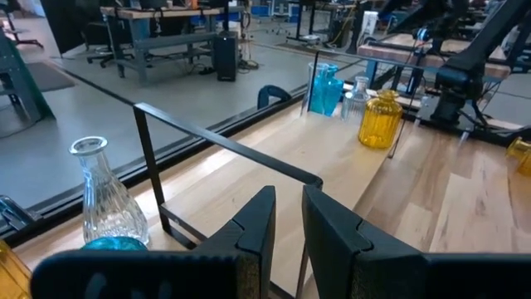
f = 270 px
Query: Moving sideways at a steady speed, the yellow vase at pixel (15,274) would exit the picture slowest by heading which way, right or left?
Result: Right.
Query: If the yellow vase at pixel (15,274) rolls and bumps the amber-yellow vase at pixel (382,116), does the amber-yellow vase at pixel (382,116) get pushed left or right as the camera sees it?
Result: Right.
Query: Is it correct to say that the yellow vase at pixel (15,274) sits nearer to the camera than the amber-yellow vase at pixel (382,116)?
Result: Yes.
